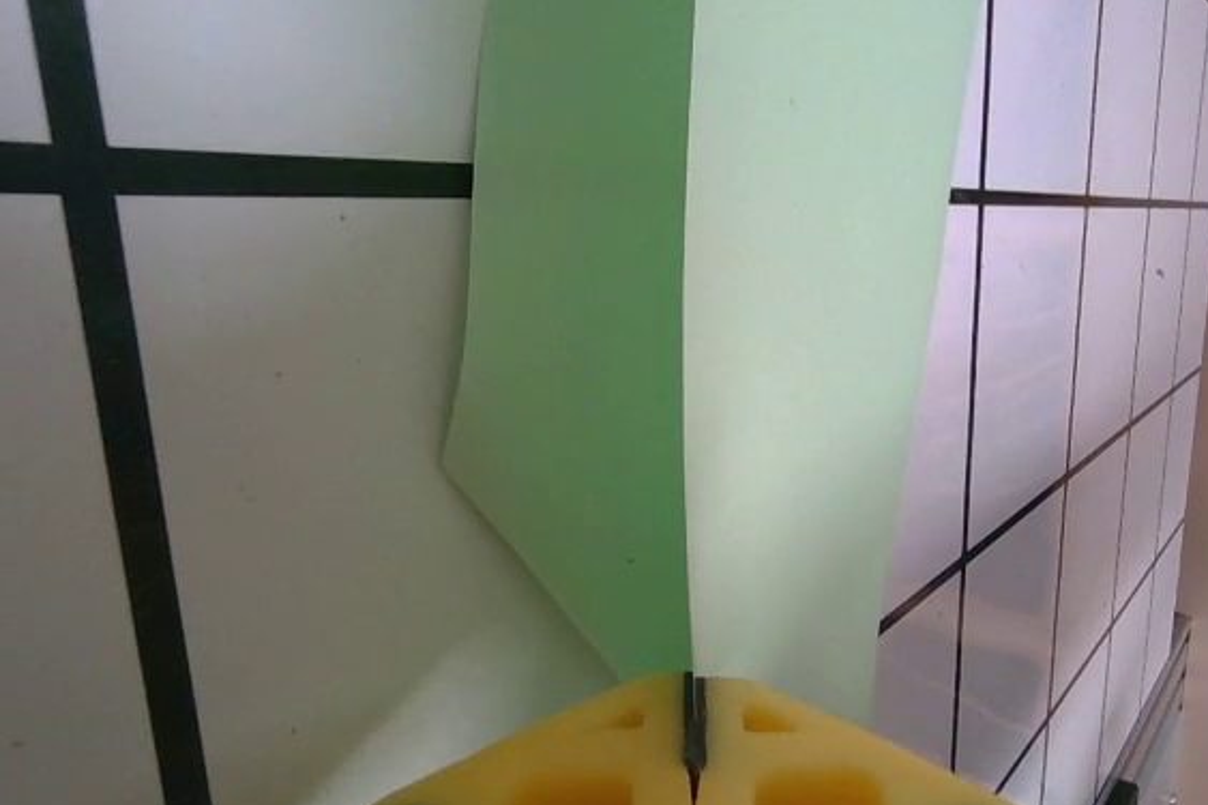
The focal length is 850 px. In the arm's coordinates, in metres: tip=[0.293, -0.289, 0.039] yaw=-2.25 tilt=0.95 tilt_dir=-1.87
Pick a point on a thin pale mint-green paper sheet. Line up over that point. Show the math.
Thin pale mint-green paper sheet: pixel (732, 185)
Where the gripper would land: (510, 646)
Gap right in the picture ≈ 0.044 m
Gap up in the picture ≈ 0.062 m
Picture right, in the arm's axes = (cos(yaw), sin(yaw)) = (cos(-2.25), sin(-2.25)) = (-0.628, -0.778)
Picture up, in the arm's axes = (-sin(yaw), cos(yaw)) = (0.778, -0.628)
Move = gap right × picture right + gap up × picture up = 0.044 × (-0.628, -0.778) + 0.062 × (0.778, -0.628) = (0.021, -0.073) m
Goal = tip + move = (0.293, -0.289) + (0.021, -0.073) = (0.314, -0.362) m
Length of the move = √(0.021² + (-0.073)²) = 0.076 m
Lined up before the move (within 0.02 m)? 0.076 ≥ 0.02, so no
